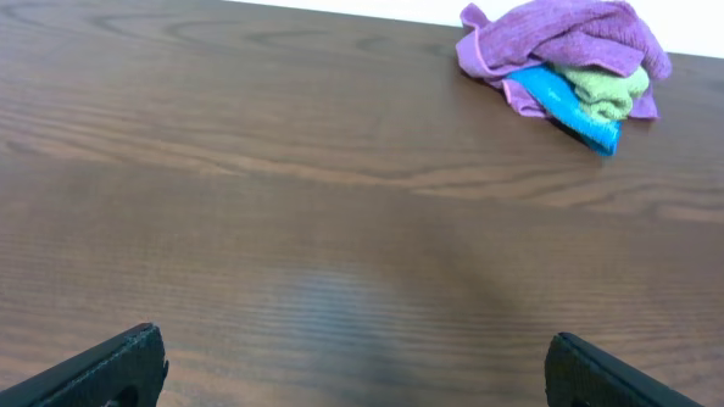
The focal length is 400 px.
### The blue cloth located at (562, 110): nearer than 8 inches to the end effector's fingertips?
Nope

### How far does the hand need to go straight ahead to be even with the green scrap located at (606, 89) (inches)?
13.2 inches

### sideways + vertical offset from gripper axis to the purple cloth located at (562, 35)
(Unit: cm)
Right 21.2 centimeters; up 7.4 centimeters

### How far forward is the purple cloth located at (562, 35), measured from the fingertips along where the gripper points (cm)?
37.0 centimeters

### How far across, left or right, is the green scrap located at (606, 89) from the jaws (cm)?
Right 24.9 centimeters

